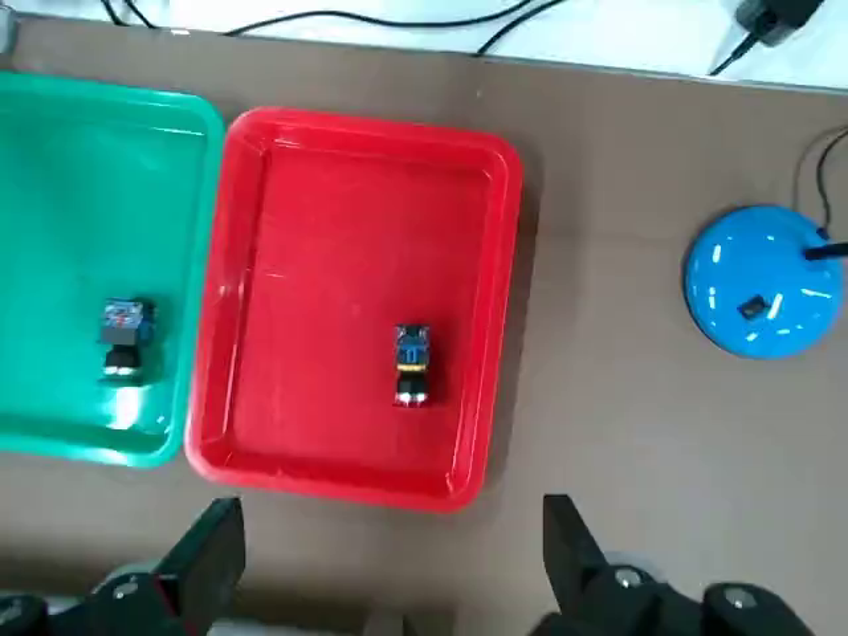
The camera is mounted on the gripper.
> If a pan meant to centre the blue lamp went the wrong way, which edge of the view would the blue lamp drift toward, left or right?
Right
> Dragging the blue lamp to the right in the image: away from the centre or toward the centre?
Away from the centre
